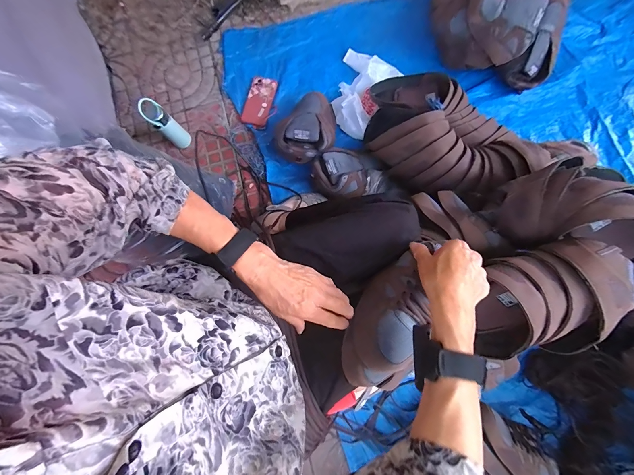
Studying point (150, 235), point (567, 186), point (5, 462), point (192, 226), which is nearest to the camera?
point (5, 462)

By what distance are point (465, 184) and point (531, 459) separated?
59.3 cm

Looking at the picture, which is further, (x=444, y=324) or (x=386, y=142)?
(x=386, y=142)

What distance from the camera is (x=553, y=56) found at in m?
0.80

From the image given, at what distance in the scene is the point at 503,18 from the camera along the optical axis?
0.71 metres

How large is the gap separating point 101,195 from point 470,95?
1030 mm

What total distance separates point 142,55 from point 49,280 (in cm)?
109.6

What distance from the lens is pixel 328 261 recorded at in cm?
40.9

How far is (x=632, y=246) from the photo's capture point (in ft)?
1.50

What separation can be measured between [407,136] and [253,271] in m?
0.53

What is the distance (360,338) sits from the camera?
371mm

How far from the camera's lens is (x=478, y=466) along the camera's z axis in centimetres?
21.8

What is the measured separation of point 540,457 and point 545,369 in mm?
220

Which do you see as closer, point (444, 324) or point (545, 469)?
point (444, 324)

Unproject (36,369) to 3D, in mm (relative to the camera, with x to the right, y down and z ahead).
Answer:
(-154, 72, 151)

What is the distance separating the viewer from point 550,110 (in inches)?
35.28

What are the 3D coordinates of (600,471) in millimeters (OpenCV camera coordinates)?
(691, 571, 676)

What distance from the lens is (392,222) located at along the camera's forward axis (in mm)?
427

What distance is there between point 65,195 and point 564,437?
1.09 m

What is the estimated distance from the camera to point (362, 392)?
0.62 meters

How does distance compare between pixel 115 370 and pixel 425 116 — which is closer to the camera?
pixel 115 370

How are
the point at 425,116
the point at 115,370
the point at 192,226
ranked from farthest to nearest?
the point at 425,116 → the point at 192,226 → the point at 115,370

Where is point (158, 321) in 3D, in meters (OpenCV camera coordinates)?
(-0.124, 0.066, 0.216)
